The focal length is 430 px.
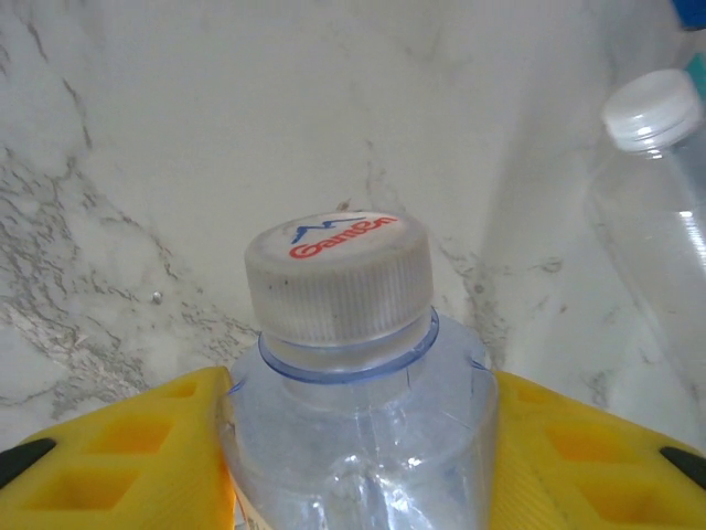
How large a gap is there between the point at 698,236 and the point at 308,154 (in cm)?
16.2

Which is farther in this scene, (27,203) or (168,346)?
(168,346)

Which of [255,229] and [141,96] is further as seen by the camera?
[255,229]

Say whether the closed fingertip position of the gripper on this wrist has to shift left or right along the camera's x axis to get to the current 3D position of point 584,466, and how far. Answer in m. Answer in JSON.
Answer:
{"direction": "right", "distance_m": 0.031}

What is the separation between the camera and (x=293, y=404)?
7.3 centimetres

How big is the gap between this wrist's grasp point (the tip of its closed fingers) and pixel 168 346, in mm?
89

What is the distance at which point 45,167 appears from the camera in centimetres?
12.9

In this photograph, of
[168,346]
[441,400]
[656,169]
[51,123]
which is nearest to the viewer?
[441,400]

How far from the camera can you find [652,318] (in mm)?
254

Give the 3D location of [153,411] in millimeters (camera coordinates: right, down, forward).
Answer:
(-34, 26, 74)

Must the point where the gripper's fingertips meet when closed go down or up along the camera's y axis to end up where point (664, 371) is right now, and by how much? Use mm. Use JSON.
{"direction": "down", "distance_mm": 39}

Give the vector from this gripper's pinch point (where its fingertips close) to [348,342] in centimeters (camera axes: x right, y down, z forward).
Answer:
(-0.2, -1.7, -2.6)

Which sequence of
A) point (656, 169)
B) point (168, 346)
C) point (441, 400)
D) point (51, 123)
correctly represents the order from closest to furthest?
1. point (441, 400)
2. point (51, 123)
3. point (168, 346)
4. point (656, 169)

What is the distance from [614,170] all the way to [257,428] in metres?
0.210

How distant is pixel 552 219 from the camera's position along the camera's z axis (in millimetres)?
208

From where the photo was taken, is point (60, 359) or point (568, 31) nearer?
point (60, 359)

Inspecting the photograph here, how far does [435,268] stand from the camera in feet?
0.622

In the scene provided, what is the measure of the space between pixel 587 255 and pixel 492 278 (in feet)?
0.199

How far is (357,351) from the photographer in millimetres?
70

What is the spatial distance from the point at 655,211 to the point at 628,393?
135mm

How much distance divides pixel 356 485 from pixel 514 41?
0.602ft

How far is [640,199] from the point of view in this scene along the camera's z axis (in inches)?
7.41

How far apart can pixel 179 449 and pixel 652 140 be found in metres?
0.196

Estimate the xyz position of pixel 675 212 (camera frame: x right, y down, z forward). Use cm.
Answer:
(13.2, -2.1, 17.5)

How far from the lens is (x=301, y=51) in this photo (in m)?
0.150

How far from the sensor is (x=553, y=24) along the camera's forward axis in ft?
0.606

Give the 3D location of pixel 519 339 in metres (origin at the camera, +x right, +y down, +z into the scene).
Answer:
(0.085, 0.039, 0.217)
